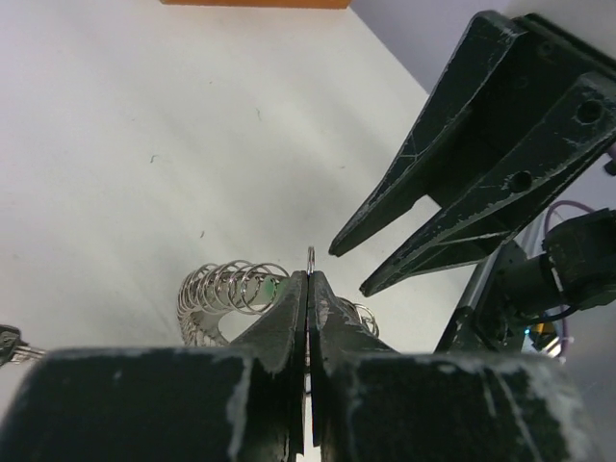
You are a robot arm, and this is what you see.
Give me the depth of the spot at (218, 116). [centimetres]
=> 37.3
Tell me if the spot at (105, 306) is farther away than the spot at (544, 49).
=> yes
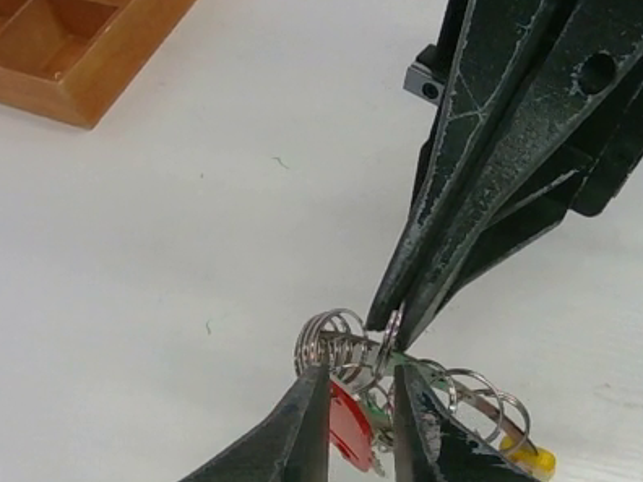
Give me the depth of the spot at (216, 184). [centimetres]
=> 46.7
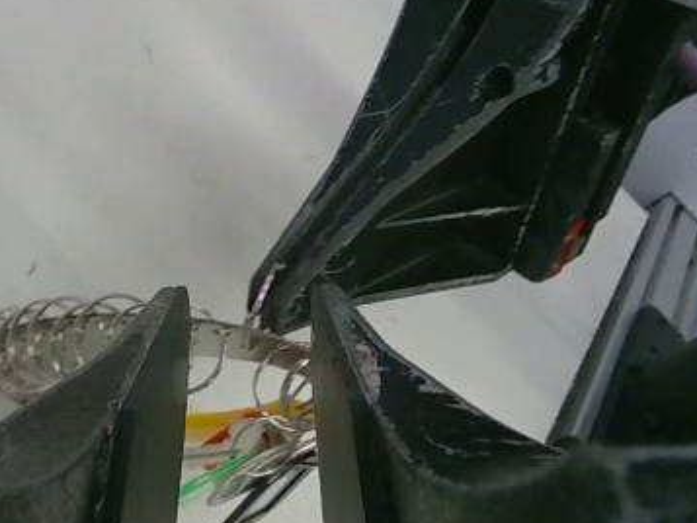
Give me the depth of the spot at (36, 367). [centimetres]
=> 24.1
